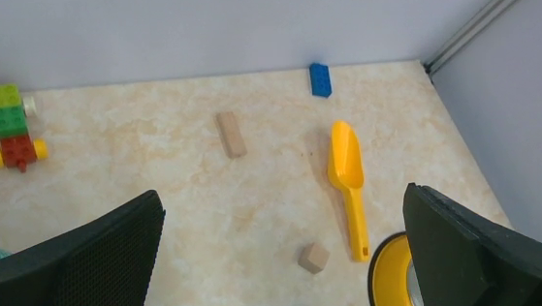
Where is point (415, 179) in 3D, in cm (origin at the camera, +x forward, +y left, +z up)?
(78.2, -27.3, -5.0)

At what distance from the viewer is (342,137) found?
690 mm

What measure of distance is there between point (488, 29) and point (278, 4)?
0.515 metres

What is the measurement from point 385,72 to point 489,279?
0.849 metres

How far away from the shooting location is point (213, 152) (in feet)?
2.134

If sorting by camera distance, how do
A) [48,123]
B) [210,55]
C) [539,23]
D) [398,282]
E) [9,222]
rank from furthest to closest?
[539,23] > [210,55] > [398,282] > [48,123] > [9,222]

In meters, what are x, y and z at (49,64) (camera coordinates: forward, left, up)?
(0.556, 0.290, 0.117)

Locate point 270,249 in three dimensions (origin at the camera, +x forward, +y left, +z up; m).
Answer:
(0.615, 0.001, -0.140)

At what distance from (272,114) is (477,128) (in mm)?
501

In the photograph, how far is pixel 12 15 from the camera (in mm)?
468

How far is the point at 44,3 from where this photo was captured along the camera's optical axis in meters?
0.469

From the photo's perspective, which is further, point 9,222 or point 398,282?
point 398,282

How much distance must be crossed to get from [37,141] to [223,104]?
278 mm

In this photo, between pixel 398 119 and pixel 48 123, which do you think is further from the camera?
pixel 398 119

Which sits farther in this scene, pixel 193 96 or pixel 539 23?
pixel 539 23

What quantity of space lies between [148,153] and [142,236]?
50.3cm

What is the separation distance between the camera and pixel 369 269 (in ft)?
2.163

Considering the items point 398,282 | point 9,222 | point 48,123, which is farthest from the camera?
point 398,282

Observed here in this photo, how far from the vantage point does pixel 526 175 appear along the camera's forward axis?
0.846m

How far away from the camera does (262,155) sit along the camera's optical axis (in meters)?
0.680

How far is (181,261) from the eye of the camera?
1.839 ft

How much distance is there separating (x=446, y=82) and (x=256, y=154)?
1.816 feet

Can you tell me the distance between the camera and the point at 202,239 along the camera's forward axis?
23.00 inches
